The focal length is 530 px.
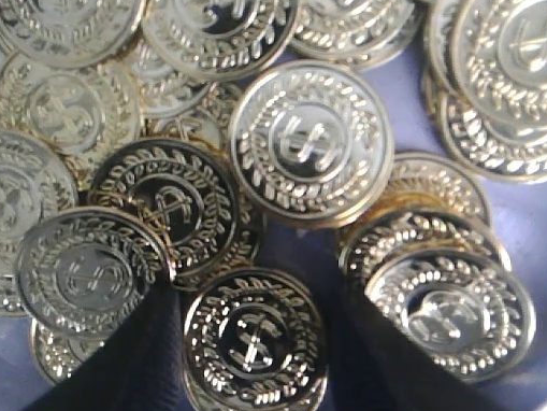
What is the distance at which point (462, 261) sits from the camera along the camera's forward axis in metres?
0.117

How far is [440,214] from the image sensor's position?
11.5 centimetres

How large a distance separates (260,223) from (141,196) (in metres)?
0.027

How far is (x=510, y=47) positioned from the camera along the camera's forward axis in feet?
0.336

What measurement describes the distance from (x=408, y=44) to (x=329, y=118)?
0.022m

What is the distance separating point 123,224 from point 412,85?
6.9 centimetres

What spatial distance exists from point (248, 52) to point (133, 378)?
0.066 meters

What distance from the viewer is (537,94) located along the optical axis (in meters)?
0.105

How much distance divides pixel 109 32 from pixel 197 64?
1.9cm

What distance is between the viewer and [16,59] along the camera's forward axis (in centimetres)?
11.0

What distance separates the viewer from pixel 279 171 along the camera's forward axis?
11.3cm

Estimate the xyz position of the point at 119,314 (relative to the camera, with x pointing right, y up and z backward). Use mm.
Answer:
(-35, -25, -121)

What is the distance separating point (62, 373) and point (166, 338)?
0.040 m

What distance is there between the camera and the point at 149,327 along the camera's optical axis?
3.70 inches

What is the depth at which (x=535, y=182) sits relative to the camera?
11.5 cm

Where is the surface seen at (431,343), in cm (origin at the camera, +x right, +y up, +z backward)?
(3.5, -3.0, -12.1)

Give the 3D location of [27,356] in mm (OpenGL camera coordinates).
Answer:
(-60, -36, -129)

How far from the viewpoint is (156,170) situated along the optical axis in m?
0.113
